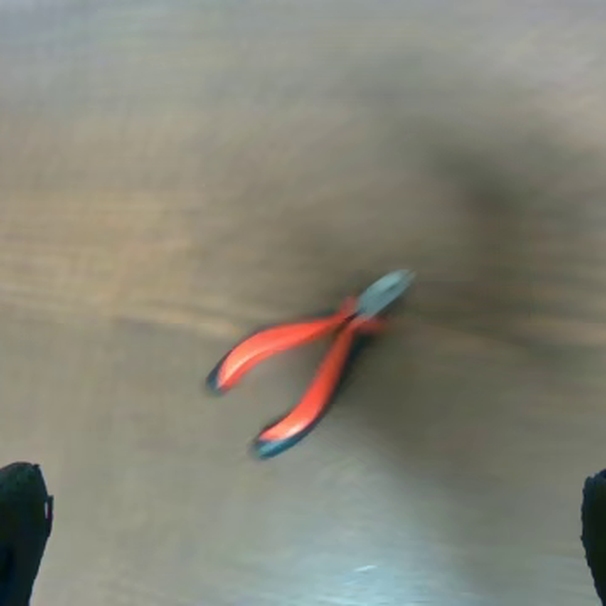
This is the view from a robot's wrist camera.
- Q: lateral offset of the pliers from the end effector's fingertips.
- 1.9 centimeters right
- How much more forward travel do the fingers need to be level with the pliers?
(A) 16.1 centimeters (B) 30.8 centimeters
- (A) 16.1 centimeters
